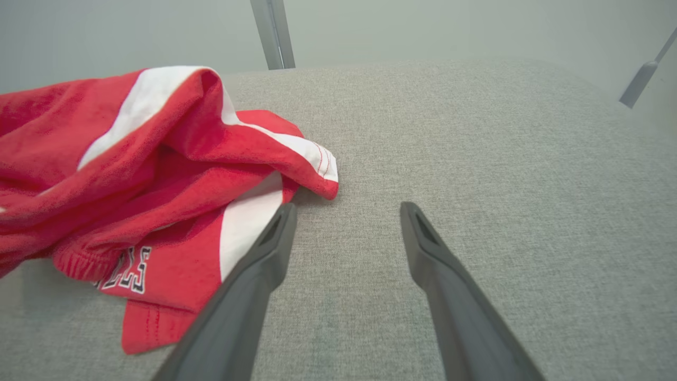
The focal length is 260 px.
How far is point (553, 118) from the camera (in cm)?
24.3
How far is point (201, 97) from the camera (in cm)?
14.4
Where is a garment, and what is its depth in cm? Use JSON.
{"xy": [133, 174], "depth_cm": 13.5}
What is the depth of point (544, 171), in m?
0.196
